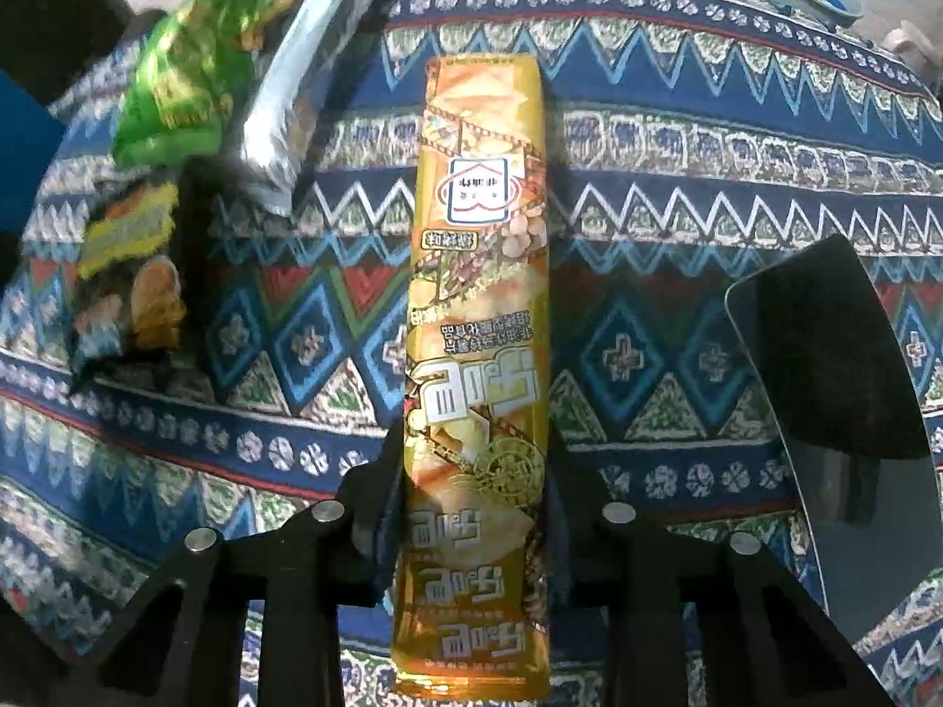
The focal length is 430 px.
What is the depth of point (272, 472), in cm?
13.6
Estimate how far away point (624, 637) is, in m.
0.048
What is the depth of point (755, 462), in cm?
12.0
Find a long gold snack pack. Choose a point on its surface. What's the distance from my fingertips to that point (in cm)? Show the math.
Where the fingertips would meet: at (477, 443), depth: about 12.9 cm
Long gold snack pack: at (470, 635), depth: about 8.4 cm
Ahead = object depth - fingertip depth = 8.4 - 12.9 = -4.5 cm
Right of the fingertips: about -0.2 cm
Down from the fingertips: about 3.9 cm
Straight-line distance = sqrt(ahead^2 + right^2 + down^2) = sqrt((-4.5)^2 + (-0.2)^2 + 3.9^2) = 6.0 cm
